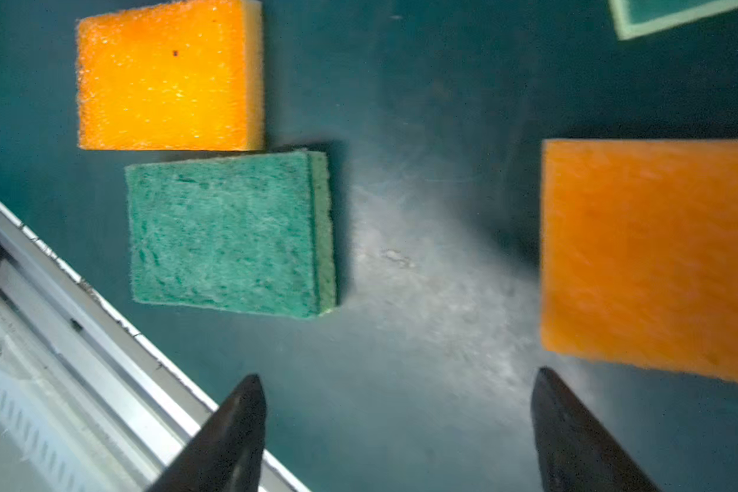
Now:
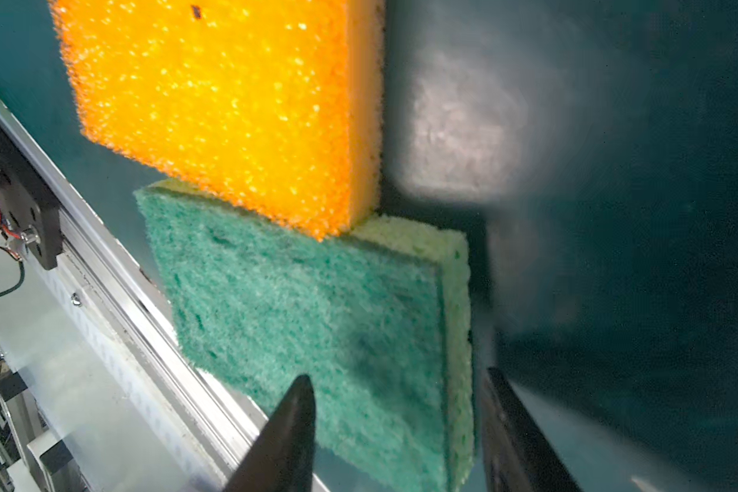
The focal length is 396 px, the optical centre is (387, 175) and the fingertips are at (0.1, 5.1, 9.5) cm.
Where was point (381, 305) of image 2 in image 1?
[281, 182]
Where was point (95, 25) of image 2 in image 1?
[108, 75]
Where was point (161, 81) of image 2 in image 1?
[147, 94]
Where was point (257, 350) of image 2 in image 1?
[200, 258]
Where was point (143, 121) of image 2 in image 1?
[129, 122]
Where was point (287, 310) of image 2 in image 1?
[226, 213]
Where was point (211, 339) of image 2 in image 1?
[163, 269]
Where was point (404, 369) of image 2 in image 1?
[291, 218]
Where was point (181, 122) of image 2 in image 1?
[155, 113]
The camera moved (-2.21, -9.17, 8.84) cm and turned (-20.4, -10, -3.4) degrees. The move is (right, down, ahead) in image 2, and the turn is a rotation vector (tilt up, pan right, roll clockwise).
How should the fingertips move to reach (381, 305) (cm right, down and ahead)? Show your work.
In image 1: (281, 182)
Lens distortion: small
Without the rotation = (281, 182) rotated by (20.4, 10, 3.4) degrees = (353, 33)
Parallax in y = 33 - 305 = -272 px
Pixels from centre = 33 - 175 = -142 px
Depth = (focal length × move down - pixels from centre × move ahead) / parallax = (396 × (-9.17) - (-142) × 8.84) / (-272) = (-3631.32 - (-1255.28)) / (-272) = -2376.04 / (-272) = 8.7 cm
Right of the camera ≈ -0.1 cm
Down from the camera ≈ 2.7 cm
Offset = (right, down, depth) - fingertips = (-0.1, 2.7, 8.7) - (0.1, 5.1, 9.5) = (-0.2, -2.4, -0.8) cm
Between the fingers? no
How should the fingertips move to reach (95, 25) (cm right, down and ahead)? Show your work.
In image 1: (108, 75)
Lens distortion: small
Without the rotation = (108, 75) rotated by (20.4, 10, 3.4) degrees = (175, -93)
Parallax in y = -93 - 25 = -118 px
Pixels from centre = -93 - 175 = -268 px
Depth = (focal length × move down - pixels from centre × move ahead) / parallax = (396 × (-9.17) - (-268) × 8.84) / (-118) = (-3631.32 - (-2369.12)) / (-118) = -1262.2 / (-118) = 10.7 cm
Right of the camera ≈ -7.9 cm
Down from the camera ≈ -3.8 cm
Offset = (right, down, depth) - fingertips = (-7.9, -3.8, 10.7) - (0.1, 5.1, 9.5) = (-8.0, -8.9, 1.2) cm
Between the fingers? no
